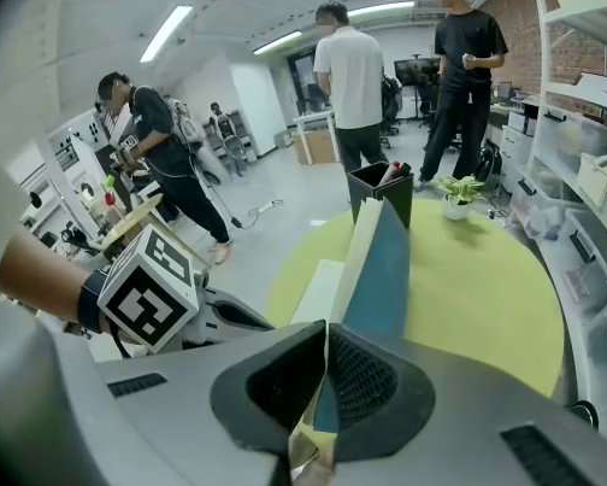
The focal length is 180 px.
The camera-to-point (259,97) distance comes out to 3.91 m.
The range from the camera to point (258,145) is 4.24 m.
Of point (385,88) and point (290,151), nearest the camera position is point (385,88).
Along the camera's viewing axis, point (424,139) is 2.60 m out.
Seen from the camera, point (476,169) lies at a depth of 1.15 m.
